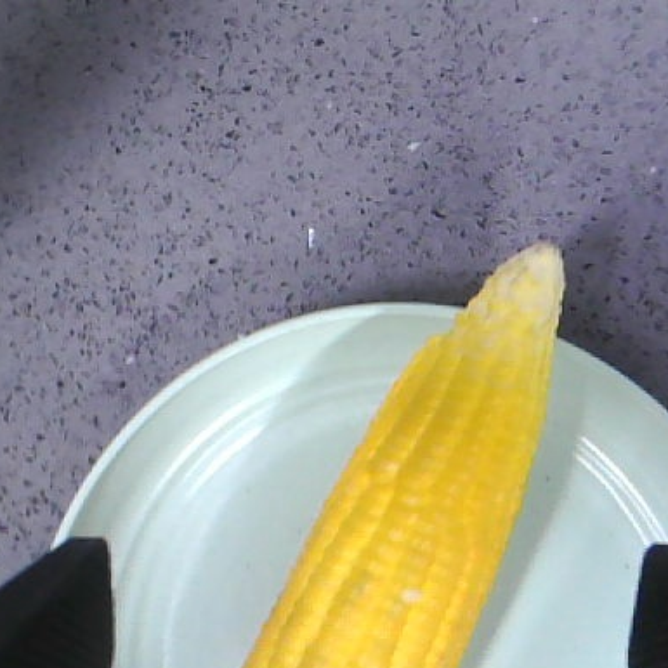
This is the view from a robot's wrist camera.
Is the white plate at (x=203, y=495) to the right or left of the gripper in the image?
left
In image coordinates, must the cob move up or down to reach the white plate at (x=203, y=495)?
up
Keeping the white plate at (x=203, y=495) where it is, which way must the cob be moved to reach it, right or left?
left
